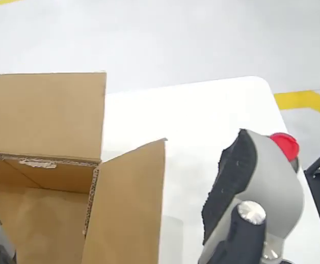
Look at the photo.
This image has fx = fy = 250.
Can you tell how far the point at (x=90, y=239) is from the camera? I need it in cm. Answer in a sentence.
The point at (x=90, y=239) appears at a camera distance of 24.9cm.
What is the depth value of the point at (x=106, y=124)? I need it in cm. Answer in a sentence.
The photo places the point at (x=106, y=124) at a depth of 52.7cm.
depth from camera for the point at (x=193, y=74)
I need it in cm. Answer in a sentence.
The photo places the point at (x=193, y=74) at a depth of 146.7cm.
